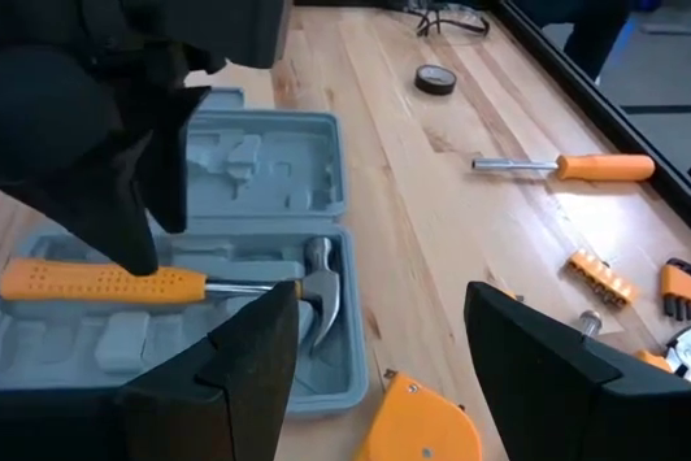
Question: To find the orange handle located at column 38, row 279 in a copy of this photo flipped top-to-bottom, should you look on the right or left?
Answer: Left.

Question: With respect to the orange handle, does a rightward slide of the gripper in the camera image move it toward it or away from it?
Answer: Away from it.

